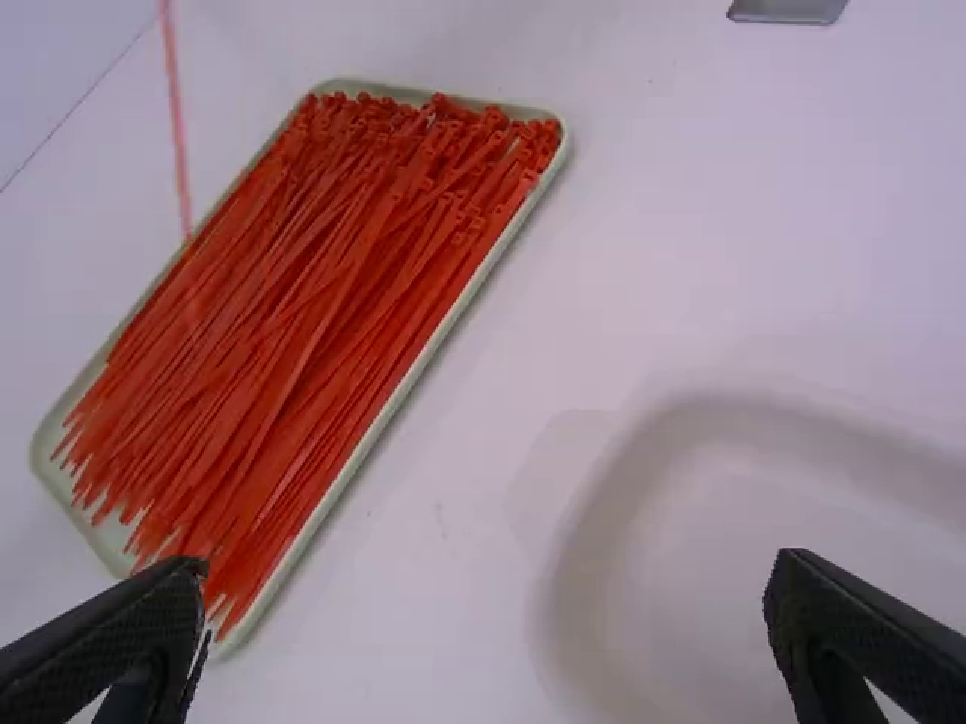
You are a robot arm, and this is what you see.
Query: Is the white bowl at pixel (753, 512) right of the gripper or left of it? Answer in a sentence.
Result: To center on the white bowl at pixel (753, 512), the arm must translate right.
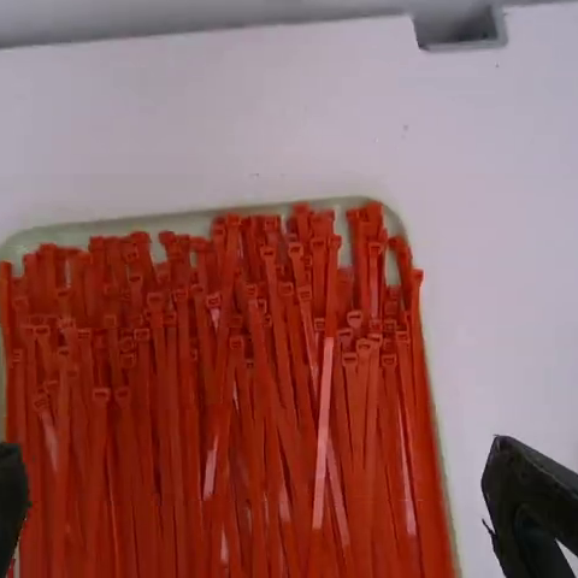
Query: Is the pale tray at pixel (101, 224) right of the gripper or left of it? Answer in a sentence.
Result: To center on the pale tray at pixel (101, 224), the arm must translate left.
